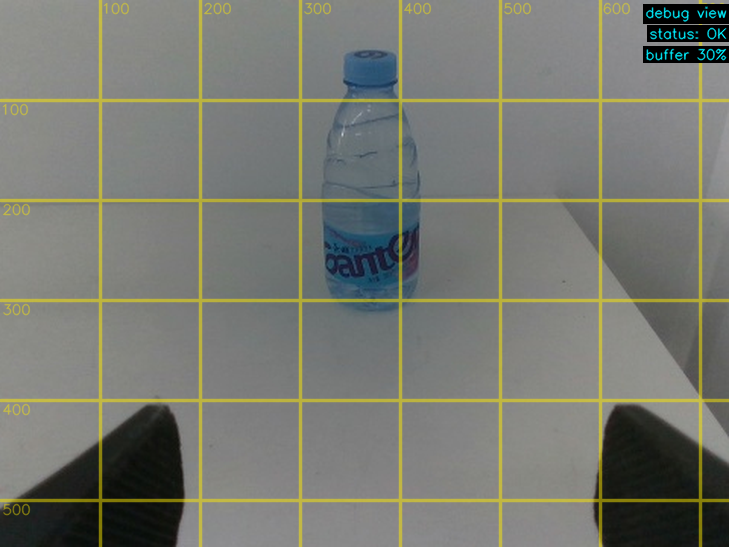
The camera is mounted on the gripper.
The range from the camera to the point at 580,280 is 50 cm.
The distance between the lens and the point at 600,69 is 58 cm.
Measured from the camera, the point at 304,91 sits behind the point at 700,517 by 50 cm.
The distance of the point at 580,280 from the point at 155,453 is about 44 cm.
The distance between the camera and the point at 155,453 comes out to 10 cm.
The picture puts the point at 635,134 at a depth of 61 cm.
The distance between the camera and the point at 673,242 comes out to 67 cm.
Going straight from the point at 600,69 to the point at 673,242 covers 19 cm.
